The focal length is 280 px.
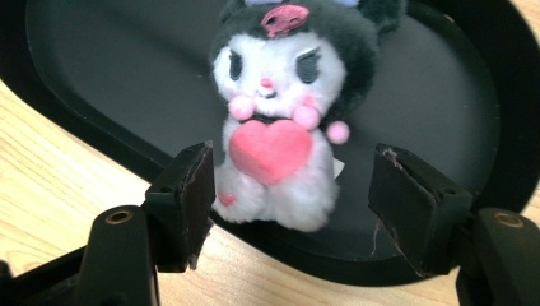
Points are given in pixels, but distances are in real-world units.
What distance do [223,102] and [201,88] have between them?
0.051 feet

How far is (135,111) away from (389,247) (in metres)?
0.162

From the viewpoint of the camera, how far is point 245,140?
0.350ft

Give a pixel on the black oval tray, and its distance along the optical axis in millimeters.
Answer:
(96,77), 168 millimeters

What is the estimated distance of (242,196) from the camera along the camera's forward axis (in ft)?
0.375

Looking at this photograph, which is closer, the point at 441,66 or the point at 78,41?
the point at 441,66

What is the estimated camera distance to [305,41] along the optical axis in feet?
0.333

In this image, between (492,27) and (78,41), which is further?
(78,41)

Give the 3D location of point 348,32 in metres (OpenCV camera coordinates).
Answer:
(0.029, -0.044, 0.101)

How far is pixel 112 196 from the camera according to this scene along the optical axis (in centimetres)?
16.4

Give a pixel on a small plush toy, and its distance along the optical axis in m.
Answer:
(280,115), 0.108 m

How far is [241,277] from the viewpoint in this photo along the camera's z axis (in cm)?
15.4

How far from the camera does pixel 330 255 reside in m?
0.148

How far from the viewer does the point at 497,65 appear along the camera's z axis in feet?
0.448

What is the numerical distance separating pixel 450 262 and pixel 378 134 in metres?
0.087

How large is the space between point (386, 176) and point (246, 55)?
6.8 cm

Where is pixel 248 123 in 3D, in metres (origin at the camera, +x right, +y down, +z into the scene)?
(-0.008, -0.012, 0.109)

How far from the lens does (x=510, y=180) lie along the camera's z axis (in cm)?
12.5
